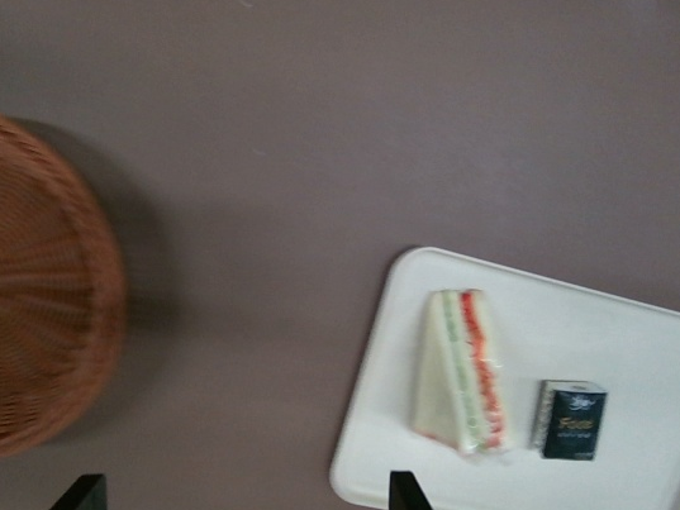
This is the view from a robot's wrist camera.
I'm trying to tell which is farther from the camera, the spot at pixel (58, 318) or the cream tray seen at (656, 338). The cream tray seen at (656, 338).
How far from the cream tray seen at (656, 338) is the sandwich seen at (461, 370)? Give it in cm. No need to be exact. 22cm.
What's the as-the-crow-flies distance from the small dark box seen at (572, 420) to the spot at pixel (224, 47)? Give it in cm. No need to be exact. 45cm.
how far away is the small dark box seen at (572, 420) from the camera in this shot
Give it in cm. No need to be exact. 45cm.
